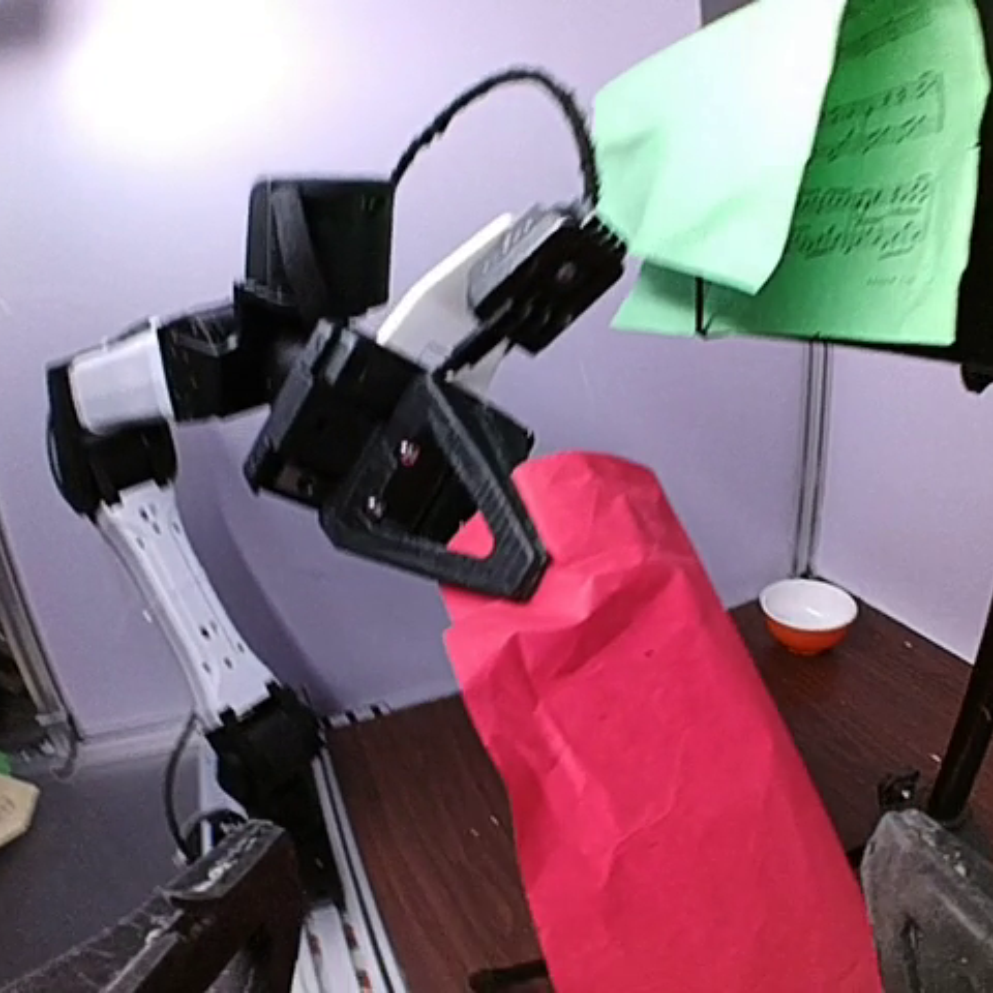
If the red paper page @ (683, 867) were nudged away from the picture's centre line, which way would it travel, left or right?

right

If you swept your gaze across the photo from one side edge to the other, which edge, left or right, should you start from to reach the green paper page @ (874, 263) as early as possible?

right

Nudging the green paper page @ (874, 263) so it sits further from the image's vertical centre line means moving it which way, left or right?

right

